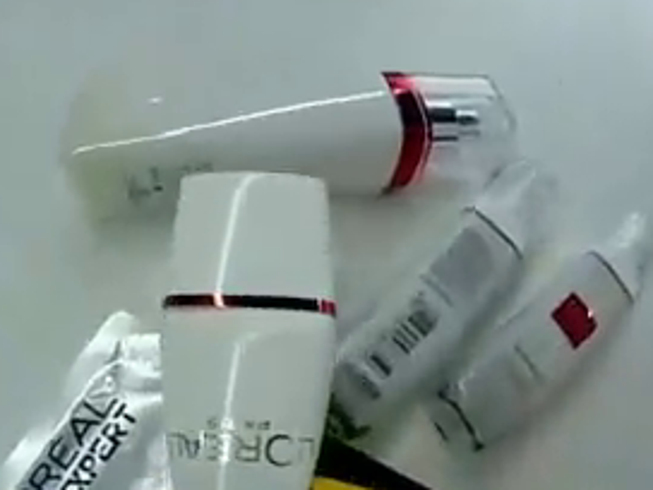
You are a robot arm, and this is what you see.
is the camera less than 0.3 m away from the surface at column 279, row 145
(Y/N) Y
I'd like the distance from the camera to the surface at column 46, row 407. Report lengths in m. 0.144
How far off is the surface at column 248, row 13 from whoever took this picture in m? 0.257
Identify the one closer to the camera: the surface at column 560, row 46 or the surface at column 394, row 469. surface at column 394, row 469
If I'm looking through this camera, how far away is the surface at column 459, row 414 in m? 0.143
I'd like the distance from the camera to the surface at column 308, row 198. Report lengths in m. 0.122
